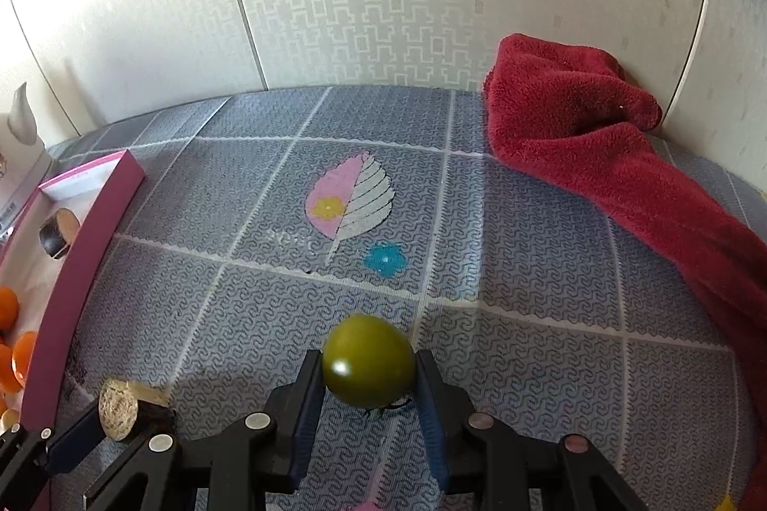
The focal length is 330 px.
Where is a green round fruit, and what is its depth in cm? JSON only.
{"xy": [367, 357], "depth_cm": 10.1}
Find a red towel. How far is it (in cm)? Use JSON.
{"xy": [568, 122], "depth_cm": 13.8}
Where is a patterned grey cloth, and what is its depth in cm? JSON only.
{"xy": [562, 324], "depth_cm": 12.8}
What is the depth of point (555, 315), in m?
0.131
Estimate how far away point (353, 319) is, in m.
0.110
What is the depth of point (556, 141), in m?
0.141
